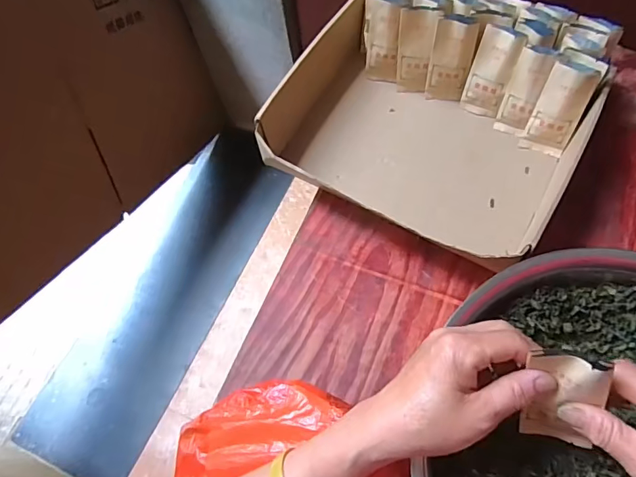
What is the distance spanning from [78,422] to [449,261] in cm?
85.0

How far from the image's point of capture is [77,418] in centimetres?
95.9

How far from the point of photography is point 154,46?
0.923m

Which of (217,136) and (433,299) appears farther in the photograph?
(217,136)

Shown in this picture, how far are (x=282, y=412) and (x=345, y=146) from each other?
12.63 inches

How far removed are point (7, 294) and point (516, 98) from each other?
82.5 centimetres

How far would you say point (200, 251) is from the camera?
1.149 meters

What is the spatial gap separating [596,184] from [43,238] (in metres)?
0.846

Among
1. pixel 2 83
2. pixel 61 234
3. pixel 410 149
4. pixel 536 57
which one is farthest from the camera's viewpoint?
pixel 61 234

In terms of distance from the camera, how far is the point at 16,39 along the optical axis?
2.186 feet

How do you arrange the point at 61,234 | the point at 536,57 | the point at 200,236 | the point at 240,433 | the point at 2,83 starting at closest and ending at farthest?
1. the point at 240,433
2. the point at 536,57
3. the point at 2,83
4. the point at 61,234
5. the point at 200,236

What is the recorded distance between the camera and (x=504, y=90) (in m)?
0.528

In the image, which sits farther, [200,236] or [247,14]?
[200,236]

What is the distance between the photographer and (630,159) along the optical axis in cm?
52.7

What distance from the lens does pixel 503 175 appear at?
53.3 cm

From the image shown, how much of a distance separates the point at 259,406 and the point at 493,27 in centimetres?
48.1

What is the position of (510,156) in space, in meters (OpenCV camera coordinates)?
(0.241, -0.103, 0.543)

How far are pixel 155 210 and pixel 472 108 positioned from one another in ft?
2.677

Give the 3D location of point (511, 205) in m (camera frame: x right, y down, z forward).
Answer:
(0.228, -0.039, 0.512)

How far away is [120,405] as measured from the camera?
0.999m

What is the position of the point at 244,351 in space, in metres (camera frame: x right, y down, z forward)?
(-0.074, 0.115, 0.474)

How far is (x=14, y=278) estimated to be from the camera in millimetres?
773

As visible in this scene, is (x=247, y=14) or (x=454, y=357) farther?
(x=247, y=14)
